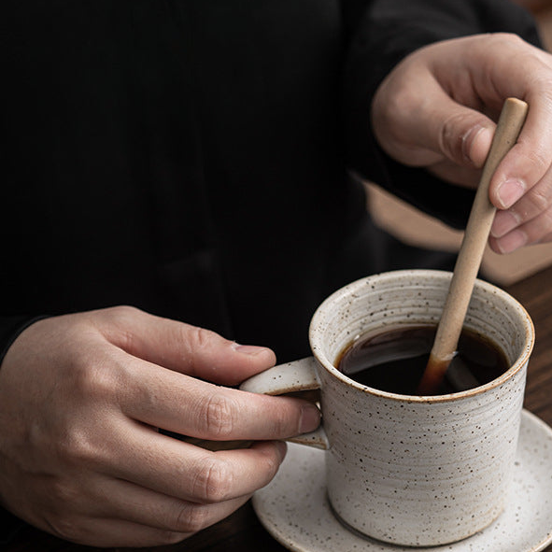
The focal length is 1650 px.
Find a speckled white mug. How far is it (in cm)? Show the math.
Position in the image: (412, 432)
Edge pixels: (384, 273), (437, 543)
Apparent size = √((437 - 384)² + (543 - 273)²) = 275 px
Real size ≈ 11.5 cm
Depth = focal length × real size / apparent size = 1650 × 11.5 / 275 = 69.0 cm
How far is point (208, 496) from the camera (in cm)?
67.8
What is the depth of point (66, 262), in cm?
91.8
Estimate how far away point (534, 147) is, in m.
0.72
